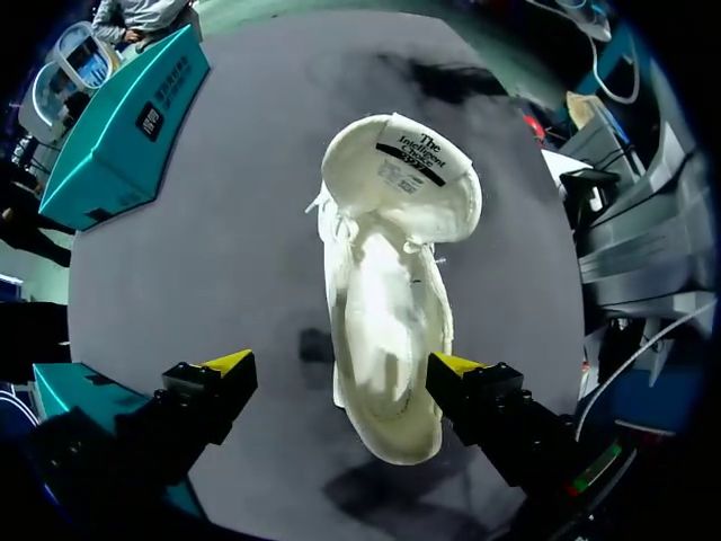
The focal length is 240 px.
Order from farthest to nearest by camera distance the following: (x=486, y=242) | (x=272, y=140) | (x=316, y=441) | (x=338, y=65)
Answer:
(x=338, y=65) > (x=272, y=140) > (x=486, y=242) > (x=316, y=441)

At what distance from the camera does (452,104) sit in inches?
11.26

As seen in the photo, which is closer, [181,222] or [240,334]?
[240,334]

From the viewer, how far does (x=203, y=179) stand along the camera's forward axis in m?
0.261

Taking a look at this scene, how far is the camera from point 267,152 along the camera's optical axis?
0.267 metres

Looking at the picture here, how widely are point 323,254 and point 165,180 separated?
28.6cm

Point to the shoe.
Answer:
[389, 327]

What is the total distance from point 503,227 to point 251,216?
11.82 inches

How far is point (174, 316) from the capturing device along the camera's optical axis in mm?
229

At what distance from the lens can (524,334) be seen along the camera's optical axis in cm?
22.5

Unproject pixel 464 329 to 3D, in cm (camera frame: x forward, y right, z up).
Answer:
(22.8, 11.9, -6.3)

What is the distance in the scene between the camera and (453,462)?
0.197 meters

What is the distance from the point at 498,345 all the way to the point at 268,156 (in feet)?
1.175

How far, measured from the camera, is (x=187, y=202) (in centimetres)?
25.6

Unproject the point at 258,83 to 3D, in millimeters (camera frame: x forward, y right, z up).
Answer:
(297, -163, 324)

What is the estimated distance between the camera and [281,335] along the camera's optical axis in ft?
0.747

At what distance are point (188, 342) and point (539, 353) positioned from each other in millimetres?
430

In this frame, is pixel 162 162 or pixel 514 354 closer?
pixel 514 354
